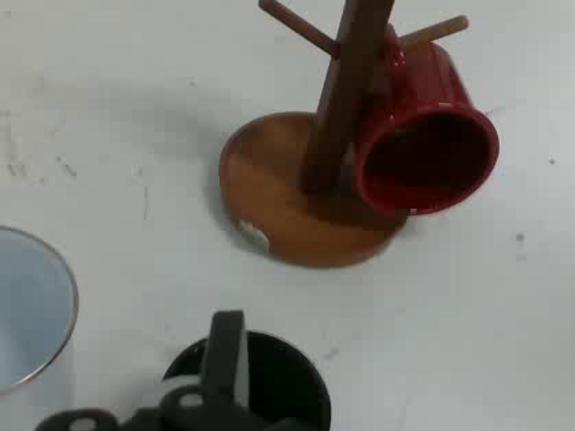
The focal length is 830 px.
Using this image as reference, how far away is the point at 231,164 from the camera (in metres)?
0.616

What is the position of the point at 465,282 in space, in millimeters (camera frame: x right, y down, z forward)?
(130, 49, 605)

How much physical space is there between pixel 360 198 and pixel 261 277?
0.339 ft

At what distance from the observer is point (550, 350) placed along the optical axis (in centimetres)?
57.9

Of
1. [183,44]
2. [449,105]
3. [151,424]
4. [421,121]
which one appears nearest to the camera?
[151,424]

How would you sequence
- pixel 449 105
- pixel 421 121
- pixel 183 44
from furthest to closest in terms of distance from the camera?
pixel 183 44
pixel 421 121
pixel 449 105

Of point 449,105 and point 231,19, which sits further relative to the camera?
point 231,19

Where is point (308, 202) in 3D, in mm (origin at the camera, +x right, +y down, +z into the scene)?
(15, -10, 613)

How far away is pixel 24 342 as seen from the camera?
49.5 centimetres

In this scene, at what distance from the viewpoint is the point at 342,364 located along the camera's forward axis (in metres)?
0.540

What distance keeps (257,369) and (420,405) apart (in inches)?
4.79

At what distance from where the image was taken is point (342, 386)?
1.738ft

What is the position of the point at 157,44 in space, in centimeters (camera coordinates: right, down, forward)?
(-11.1, -14.6, 71.2)

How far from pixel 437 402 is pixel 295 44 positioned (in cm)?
36.0

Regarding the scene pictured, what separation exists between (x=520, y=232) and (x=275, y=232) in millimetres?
200

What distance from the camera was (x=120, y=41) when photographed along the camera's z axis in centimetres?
70.6

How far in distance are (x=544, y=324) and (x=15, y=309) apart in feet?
1.175

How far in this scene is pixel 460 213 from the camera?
25.55 inches

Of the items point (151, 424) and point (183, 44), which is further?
point (183, 44)

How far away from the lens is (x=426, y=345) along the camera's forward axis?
0.562 metres

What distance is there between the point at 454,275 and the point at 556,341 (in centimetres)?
8.3

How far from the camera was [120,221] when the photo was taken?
0.583 metres

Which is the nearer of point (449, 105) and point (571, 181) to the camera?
point (449, 105)
